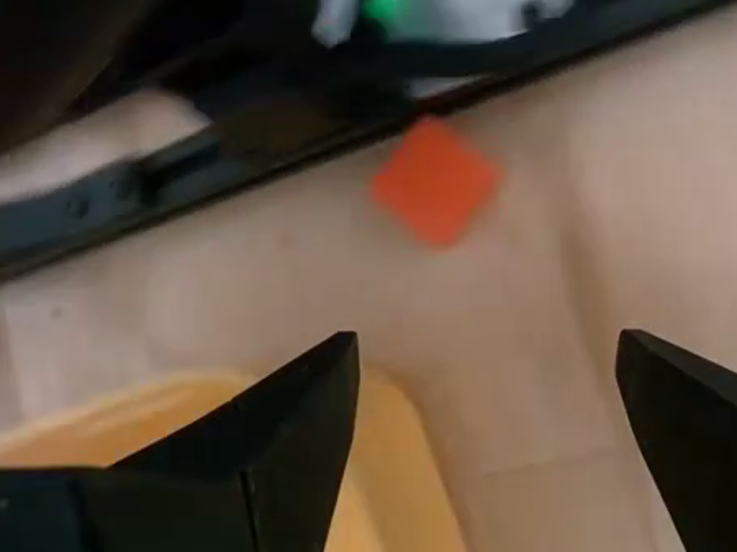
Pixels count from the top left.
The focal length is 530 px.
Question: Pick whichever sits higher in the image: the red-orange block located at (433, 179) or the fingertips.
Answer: the red-orange block located at (433, 179)

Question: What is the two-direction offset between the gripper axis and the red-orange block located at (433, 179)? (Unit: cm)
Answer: 1.0 centimeters to the left / 2.3 centimeters up

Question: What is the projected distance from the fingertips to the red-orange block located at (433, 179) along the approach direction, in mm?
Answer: 76 millimeters

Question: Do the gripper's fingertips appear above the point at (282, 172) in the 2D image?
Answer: no

